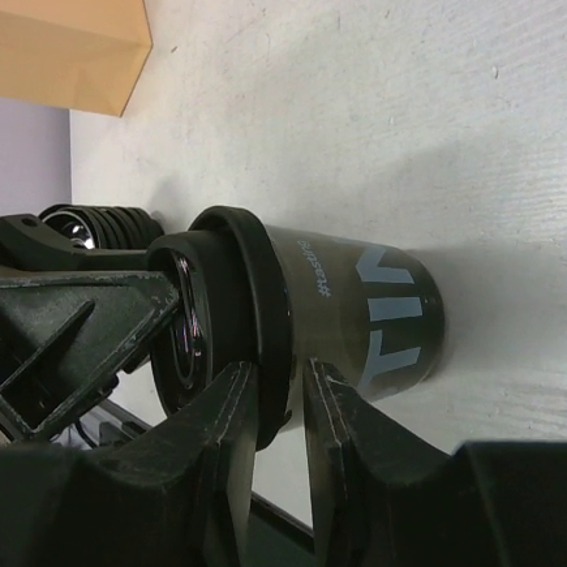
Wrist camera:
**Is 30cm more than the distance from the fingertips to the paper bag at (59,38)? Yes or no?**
No

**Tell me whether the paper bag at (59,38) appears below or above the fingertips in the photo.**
Above

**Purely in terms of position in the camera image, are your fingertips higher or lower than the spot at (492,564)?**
Higher

